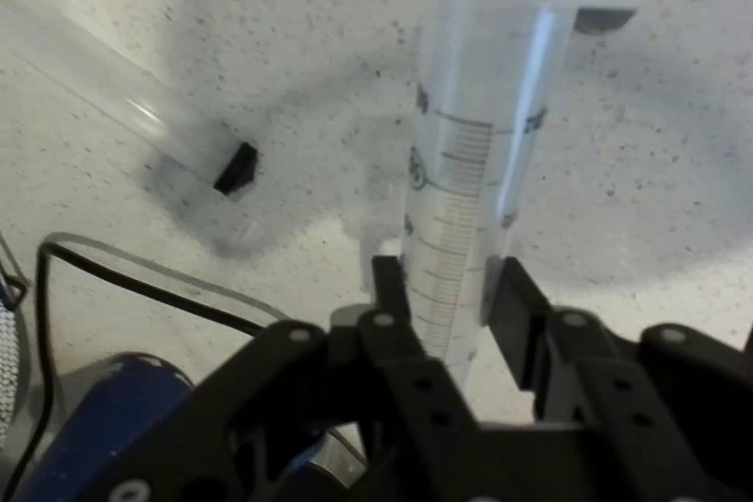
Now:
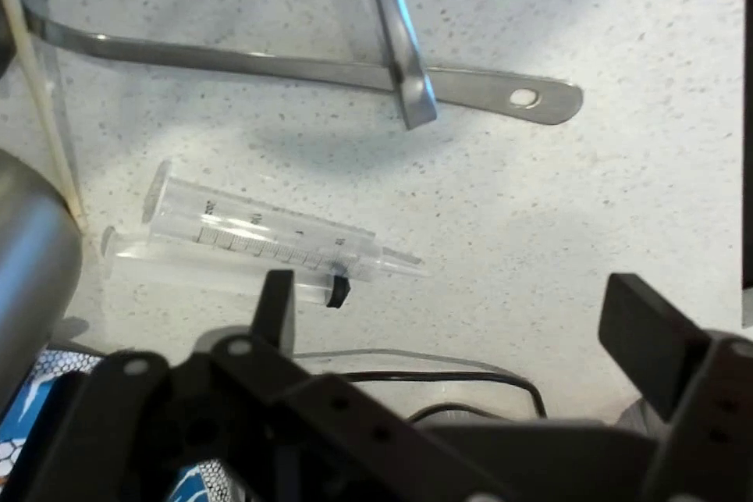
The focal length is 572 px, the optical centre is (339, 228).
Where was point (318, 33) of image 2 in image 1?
out of view
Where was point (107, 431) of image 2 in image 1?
on the gripper
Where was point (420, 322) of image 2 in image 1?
[325, 282]
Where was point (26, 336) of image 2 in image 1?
out of view
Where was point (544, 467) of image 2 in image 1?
on the gripper
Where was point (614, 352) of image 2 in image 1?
on the gripper
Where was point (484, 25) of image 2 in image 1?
out of view
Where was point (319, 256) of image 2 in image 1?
[232, 121]
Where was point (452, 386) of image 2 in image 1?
hidden
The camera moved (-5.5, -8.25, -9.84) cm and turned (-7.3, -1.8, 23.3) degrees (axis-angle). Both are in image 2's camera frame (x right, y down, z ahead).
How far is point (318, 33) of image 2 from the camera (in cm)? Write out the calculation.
In image 1: out of view, so can't triangulate
Depth ≈ 26.8 cm
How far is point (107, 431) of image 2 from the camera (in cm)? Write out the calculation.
In image 1: it moves with the camera, so can't triangulate
Depth ≈ 9.0 cm
